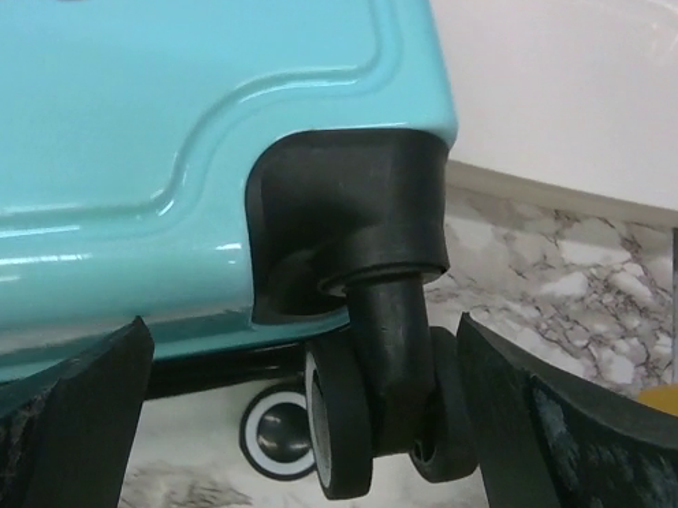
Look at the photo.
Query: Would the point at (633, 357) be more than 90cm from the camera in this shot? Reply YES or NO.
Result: NO.
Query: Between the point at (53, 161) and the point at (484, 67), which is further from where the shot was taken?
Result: The point at (484, 67) is the farther one.
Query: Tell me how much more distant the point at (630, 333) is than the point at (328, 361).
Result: The point at (630, 333) is farther by 23.5cm.
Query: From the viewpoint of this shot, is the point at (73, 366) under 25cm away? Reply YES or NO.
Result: YES.
